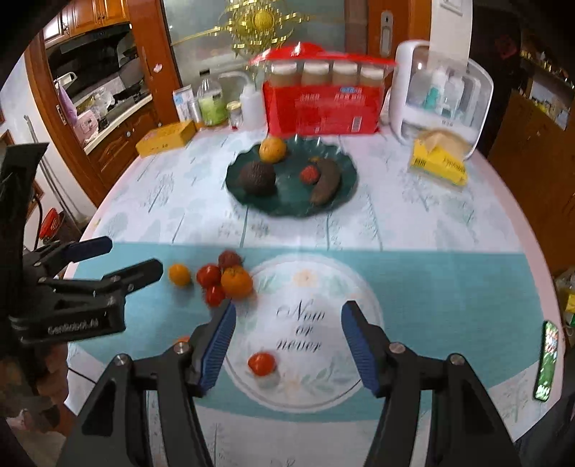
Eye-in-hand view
The surface at <220, 188> or the surface at <230, 260>: which one is nearer the camera?
A: the surface at <220, 188>
B: the surface at <230, 260>

B

The surface at <139, 87> or the surface at <452, 229>: which one is nearer the camera?
A: the surface at <452, 229>
B: the surface at <139, 87>

A

The surface at <387, 204> or the surface at <348, 375>: which one is nearer the camera?
A: the surface at <387, 204>
B: the surface at <348, 375>

B

What is the depth value of the surface at <163, 246>?
A: 17.3 cm
B: 9.1 cm
C: 62.8 cm
D: 33.0 cm

D

Kindly provide the distance between the surface at <452, 229> and the surface at <230, 260>.
A: 37.1 cm
B: 17.5 cm

A

